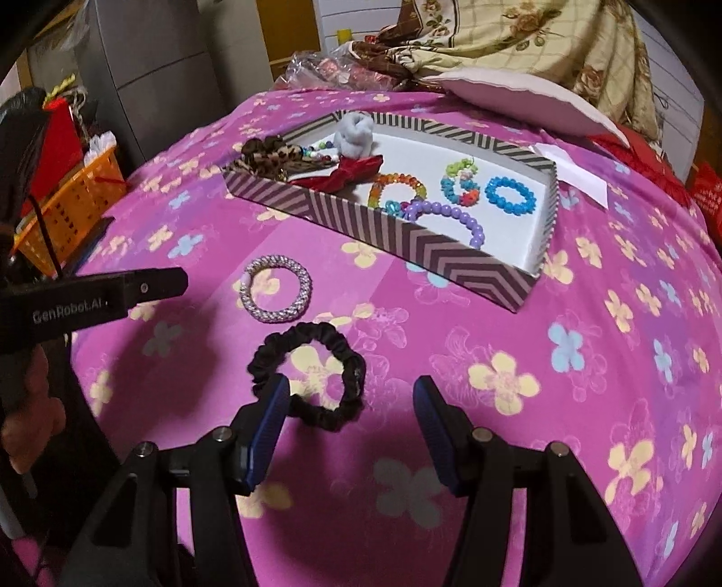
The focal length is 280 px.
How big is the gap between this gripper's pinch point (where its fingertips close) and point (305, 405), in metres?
0.030

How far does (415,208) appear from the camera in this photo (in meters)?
0.215

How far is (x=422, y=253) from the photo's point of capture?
17.9 centimetres

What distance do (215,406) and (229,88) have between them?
6.266ft

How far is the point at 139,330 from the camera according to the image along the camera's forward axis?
7.53 inches

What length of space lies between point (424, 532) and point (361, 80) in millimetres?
1028

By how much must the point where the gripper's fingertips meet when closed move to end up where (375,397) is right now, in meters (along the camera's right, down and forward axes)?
(0.013, 0.011, 0.015)

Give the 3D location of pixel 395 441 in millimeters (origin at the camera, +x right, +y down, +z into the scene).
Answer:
(24, 68, 129)

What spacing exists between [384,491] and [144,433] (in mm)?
161

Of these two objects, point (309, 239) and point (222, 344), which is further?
point (309, 239)

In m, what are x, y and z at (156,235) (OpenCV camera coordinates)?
(-0.238, -0.091, 0.275)

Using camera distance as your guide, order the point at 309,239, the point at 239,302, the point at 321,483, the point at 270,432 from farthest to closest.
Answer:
the point at 309,239, the point at 239,302, the point at 321,483, the point at 270,432

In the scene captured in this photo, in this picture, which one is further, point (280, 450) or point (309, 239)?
point (309, 239)

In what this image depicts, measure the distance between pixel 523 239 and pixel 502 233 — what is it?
21 mm

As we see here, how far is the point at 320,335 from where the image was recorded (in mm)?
164

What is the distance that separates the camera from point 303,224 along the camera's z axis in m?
0.239

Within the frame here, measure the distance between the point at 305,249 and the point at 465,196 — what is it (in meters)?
0.154

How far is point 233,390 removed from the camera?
155 millimetres

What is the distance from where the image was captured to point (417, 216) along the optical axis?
225mm

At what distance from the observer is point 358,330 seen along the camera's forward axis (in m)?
0.170

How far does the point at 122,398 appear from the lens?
0.507 ft

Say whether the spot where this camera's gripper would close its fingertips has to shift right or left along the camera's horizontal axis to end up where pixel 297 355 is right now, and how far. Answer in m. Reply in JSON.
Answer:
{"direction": "left", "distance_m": 0.032}

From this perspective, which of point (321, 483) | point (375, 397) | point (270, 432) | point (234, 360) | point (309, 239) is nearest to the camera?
point (270, 432)

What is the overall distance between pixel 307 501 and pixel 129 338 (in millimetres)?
202

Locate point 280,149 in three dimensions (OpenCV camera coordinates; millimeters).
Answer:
(-67, -156, 234)

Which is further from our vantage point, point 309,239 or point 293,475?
point 309,239

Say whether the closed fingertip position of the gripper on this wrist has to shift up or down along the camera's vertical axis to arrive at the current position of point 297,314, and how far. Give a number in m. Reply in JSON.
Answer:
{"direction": "up", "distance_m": 0.033}
